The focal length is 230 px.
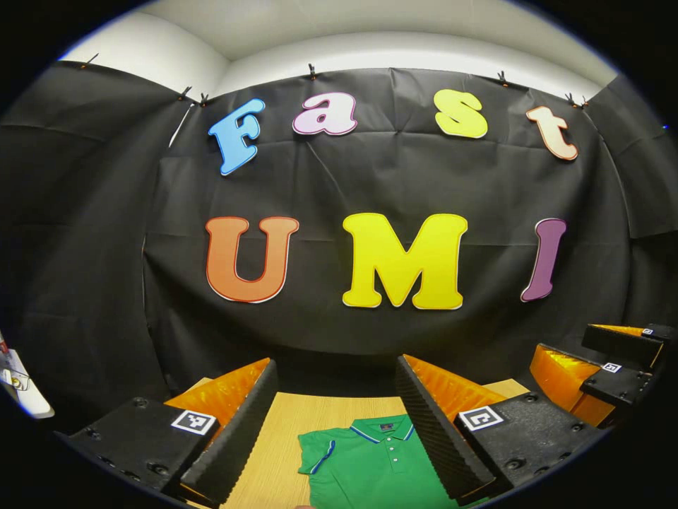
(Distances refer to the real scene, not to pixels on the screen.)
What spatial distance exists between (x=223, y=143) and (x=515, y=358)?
129.5 cm

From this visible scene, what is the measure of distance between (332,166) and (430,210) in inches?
12.04

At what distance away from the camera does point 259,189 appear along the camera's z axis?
622 mm

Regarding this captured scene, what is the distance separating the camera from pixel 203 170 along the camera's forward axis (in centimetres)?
62.0

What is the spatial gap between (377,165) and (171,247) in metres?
0.717

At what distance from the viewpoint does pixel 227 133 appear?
619mm

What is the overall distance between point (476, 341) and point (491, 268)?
10.17 inches

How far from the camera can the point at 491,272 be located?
53.4cm

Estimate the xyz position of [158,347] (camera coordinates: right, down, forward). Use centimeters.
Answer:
(-70.3, 40.8, 59.8)

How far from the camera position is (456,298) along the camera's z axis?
0.553m

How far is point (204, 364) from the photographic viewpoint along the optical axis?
60.5 cm

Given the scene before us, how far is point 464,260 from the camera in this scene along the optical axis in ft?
1.803

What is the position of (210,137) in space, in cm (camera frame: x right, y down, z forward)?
(-46.7, -48.6, 62.1)

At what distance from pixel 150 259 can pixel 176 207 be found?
0.780ft

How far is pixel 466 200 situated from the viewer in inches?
21.23

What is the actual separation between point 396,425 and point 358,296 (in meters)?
0.410

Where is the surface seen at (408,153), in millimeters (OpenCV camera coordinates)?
(197, -327, 562)

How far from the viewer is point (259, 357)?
23.98 inches
